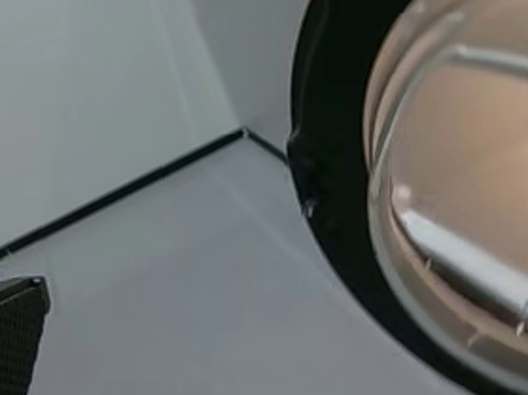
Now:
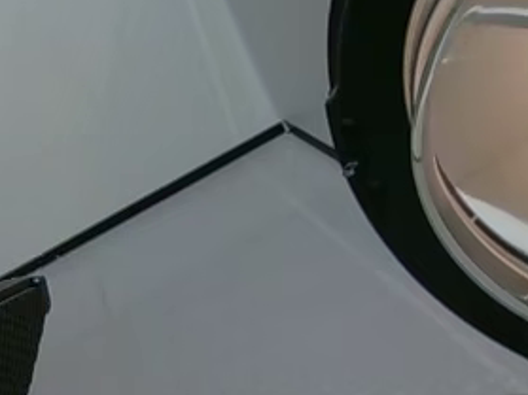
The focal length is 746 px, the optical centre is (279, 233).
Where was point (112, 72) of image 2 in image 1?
[72, 71]
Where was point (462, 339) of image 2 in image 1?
[410, 357]
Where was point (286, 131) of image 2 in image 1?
[245, 136]
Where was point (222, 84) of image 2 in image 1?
[183, 87]
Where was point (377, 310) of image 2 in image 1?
[329, 325]
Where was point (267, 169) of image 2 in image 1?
[225, 175]
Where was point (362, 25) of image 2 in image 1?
[325, 73]
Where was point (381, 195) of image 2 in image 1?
[337, 232]
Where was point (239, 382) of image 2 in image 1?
[190, 392]
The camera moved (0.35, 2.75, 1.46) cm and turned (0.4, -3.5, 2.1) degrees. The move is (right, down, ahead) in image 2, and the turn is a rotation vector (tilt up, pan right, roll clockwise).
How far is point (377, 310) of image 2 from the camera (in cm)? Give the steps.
In image 1: (329, 325)
Lens distortion: small
With the camera's turn undone = (329, 325) rotated by (-0.4, 3.5, -2.1) degrees = (379, 328)
Shift in y = 328 - 310 = 18 px
Pixels from centre = 328 - 233 = 95 px
Depth = (focal length × move down - pixels from centre × move ahead) / shift = (746 × 2.75 - 95 × 1.46) / 18 = (2051.5 - 138.7) / 18 = 1912.8 / 18 = 106.3 cm
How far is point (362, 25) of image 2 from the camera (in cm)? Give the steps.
In image 1: (325, 73)
Lens distortion: small
With the camera's turn undone = (325, 73) rotated by (-0.4, 3.5, -2.1) degrees = (365, 75)
Shift in y = 75 - 25 = 50 px
Pixels from centre = 75 - 233 = -158 px
Depth = (focal length × move down - pixels from centre × move ahead) / shift = (746 × 2.75 - (-158) × 1.46) / 50 = (2051.5 - (-230.68)) / 50 = 2282.18 / 50 = 45.6 cm
